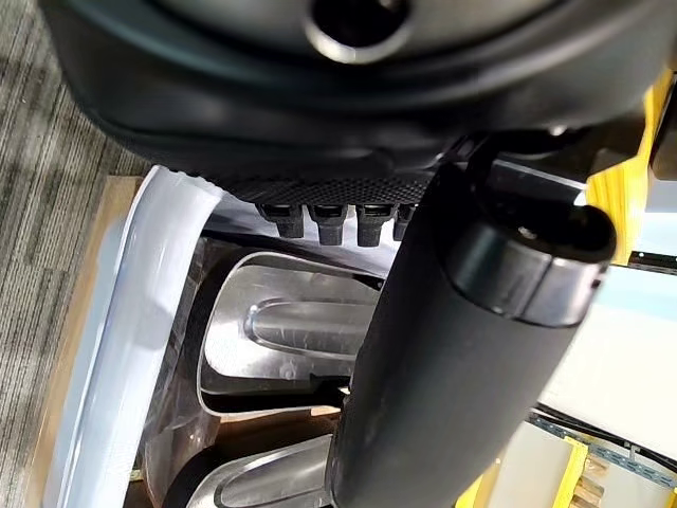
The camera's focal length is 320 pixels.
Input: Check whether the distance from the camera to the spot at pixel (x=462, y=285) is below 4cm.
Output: No.
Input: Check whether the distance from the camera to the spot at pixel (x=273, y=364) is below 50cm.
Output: Yes.
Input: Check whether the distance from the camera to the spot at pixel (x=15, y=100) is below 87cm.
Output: Yes.
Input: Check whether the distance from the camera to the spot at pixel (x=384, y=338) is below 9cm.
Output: Yes.
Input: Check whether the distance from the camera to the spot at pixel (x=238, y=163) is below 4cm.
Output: No.
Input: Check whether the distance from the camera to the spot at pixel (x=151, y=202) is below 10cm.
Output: No.
